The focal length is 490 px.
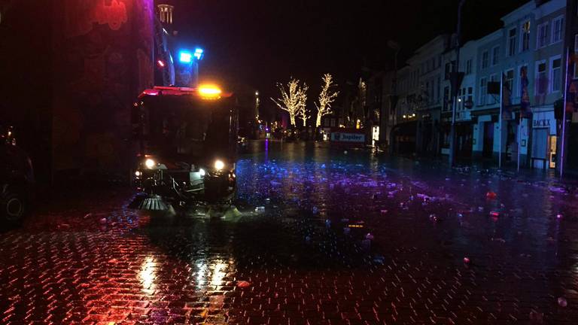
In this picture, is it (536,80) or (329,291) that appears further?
(536,80)

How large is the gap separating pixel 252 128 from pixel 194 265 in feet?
16.2

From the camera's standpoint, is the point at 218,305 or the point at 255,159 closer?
the point at 218,305

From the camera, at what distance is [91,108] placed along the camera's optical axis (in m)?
15.3

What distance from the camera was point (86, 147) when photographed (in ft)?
50.3

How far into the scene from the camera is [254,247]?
7.58 metres

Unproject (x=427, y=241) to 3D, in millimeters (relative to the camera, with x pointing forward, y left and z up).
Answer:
(8297, -2367, -1354)

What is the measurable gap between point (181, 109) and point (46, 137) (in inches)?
262

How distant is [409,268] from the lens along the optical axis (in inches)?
261

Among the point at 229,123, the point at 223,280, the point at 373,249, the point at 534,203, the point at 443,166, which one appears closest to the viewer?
the point at 223,280

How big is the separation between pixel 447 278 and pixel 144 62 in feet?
43.8

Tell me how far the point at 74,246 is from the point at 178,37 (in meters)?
29.6

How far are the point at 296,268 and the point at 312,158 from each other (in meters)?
27.9

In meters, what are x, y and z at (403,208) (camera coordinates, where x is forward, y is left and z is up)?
(12.16, -2.85, -1.14)

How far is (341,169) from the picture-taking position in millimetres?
24500

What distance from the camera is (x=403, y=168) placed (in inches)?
1063

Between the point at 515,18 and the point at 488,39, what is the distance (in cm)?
488

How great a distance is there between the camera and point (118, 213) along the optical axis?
10594 millimetres

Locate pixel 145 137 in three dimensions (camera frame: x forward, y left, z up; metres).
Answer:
(10.66, 3.14, 0.55)

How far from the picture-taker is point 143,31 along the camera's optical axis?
1612cm

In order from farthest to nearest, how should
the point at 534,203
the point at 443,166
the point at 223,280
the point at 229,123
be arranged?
the point at 443,166
the point at 534,203
the point at 229,123
the point at 223,280

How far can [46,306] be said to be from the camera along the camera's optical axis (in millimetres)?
4945

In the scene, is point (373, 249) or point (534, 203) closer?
point (373, 249)
